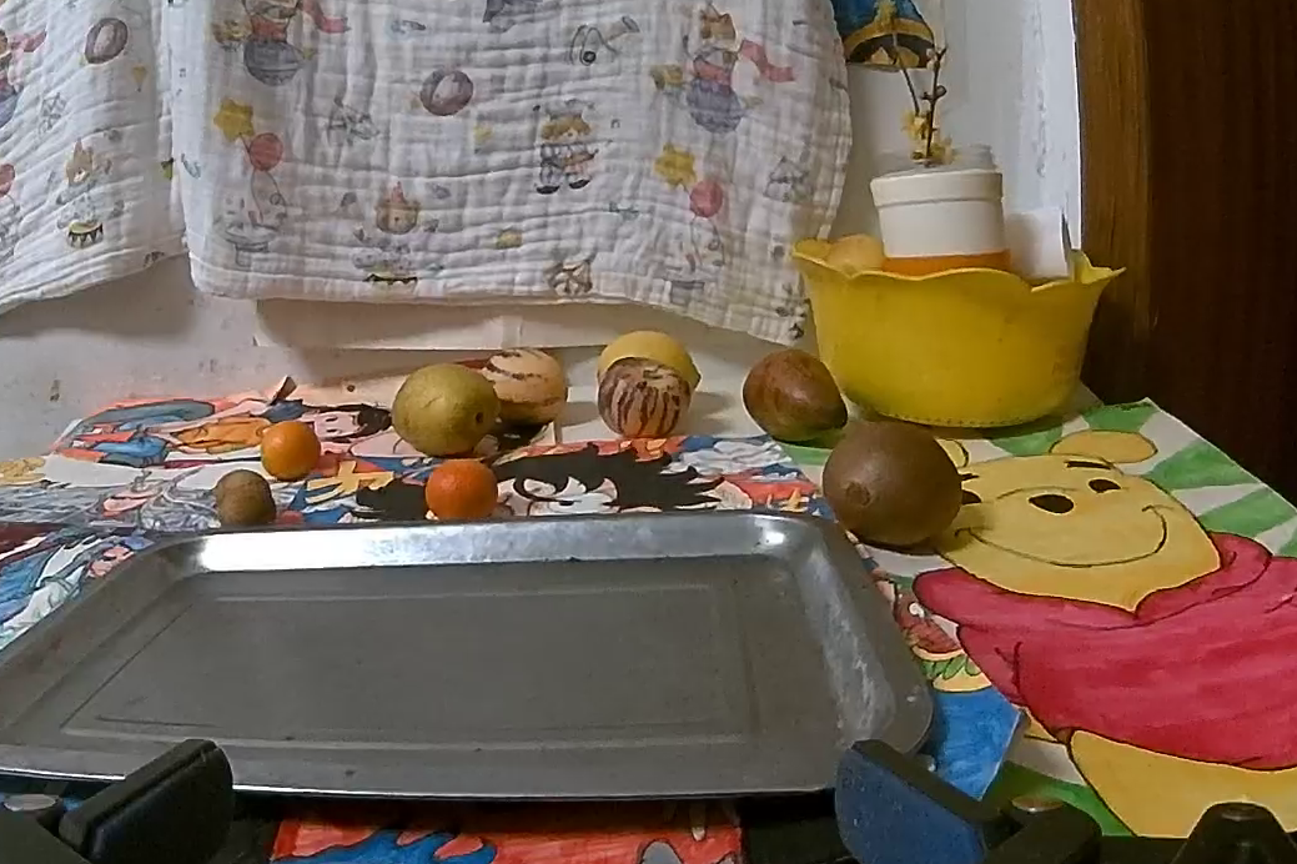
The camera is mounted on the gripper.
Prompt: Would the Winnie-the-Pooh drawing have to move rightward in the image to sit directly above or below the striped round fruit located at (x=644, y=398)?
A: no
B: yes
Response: A

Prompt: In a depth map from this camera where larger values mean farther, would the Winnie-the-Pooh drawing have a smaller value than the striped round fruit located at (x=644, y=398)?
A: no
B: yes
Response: B

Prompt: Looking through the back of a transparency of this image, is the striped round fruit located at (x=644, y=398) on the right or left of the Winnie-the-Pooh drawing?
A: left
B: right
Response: B

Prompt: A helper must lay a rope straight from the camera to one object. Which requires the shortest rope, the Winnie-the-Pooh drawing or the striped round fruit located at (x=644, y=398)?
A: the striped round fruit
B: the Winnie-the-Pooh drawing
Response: B

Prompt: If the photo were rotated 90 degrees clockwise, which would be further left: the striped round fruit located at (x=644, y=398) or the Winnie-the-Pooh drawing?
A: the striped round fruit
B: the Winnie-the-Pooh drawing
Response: B

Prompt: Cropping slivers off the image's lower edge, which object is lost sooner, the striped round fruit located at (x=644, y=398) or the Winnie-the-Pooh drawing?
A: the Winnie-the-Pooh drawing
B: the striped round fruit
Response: A

